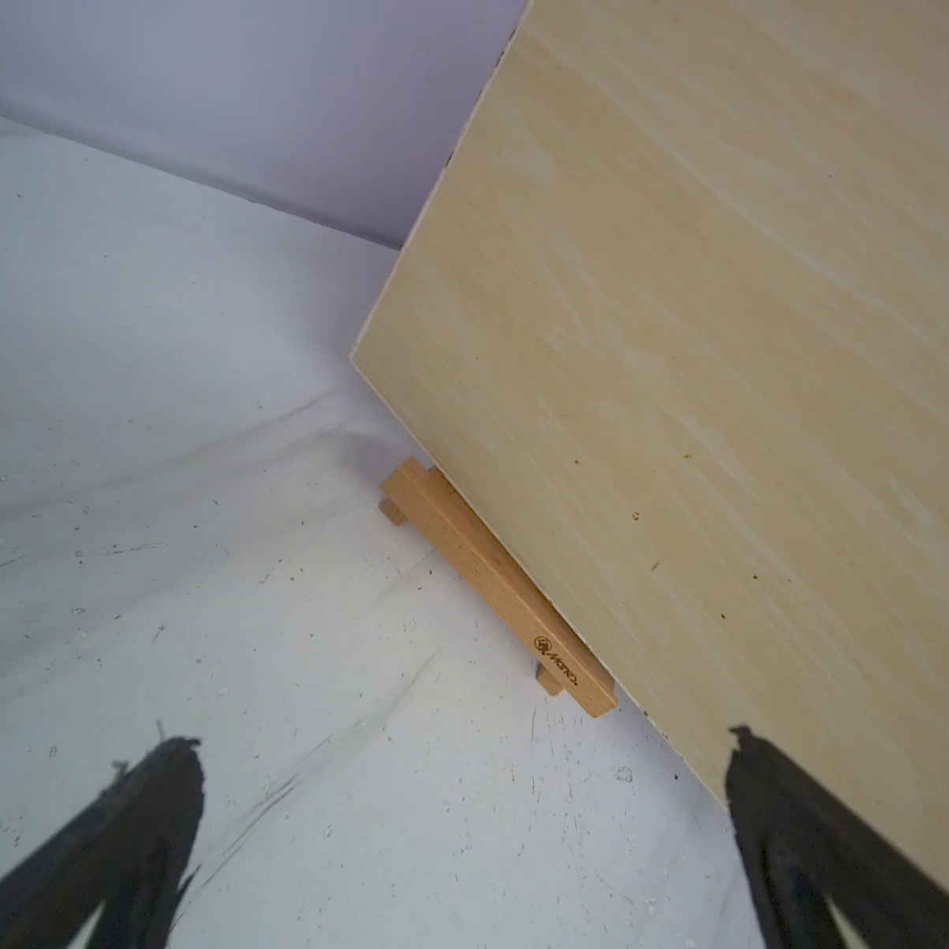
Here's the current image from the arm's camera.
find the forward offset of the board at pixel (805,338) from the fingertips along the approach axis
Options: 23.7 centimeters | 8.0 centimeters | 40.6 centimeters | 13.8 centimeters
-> 13.8 centimeters
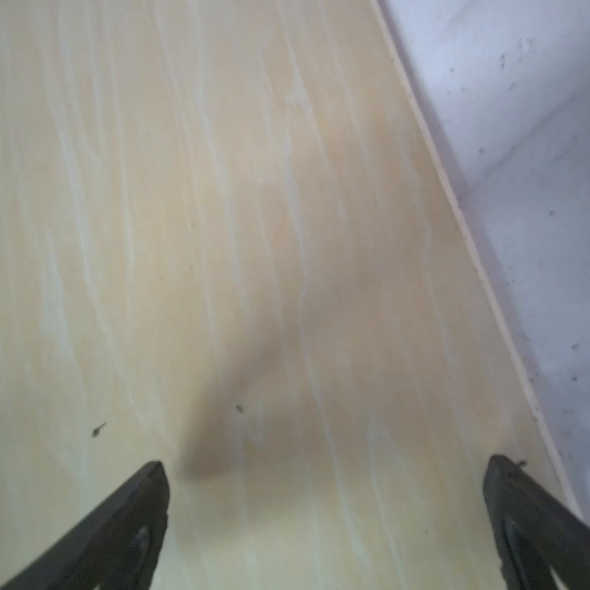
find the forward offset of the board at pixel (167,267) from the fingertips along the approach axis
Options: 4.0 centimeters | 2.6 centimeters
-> 4.0 centimeters
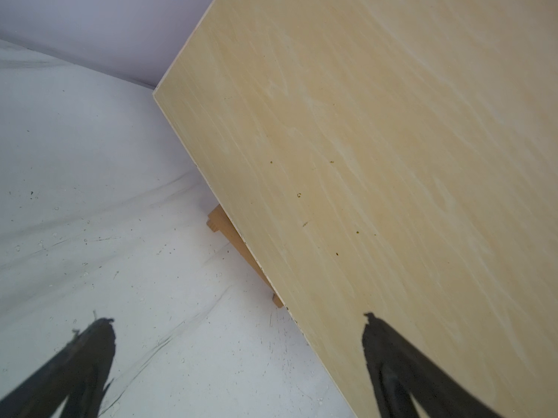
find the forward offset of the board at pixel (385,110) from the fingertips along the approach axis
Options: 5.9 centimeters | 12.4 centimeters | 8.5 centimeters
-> 12.4 centimeters
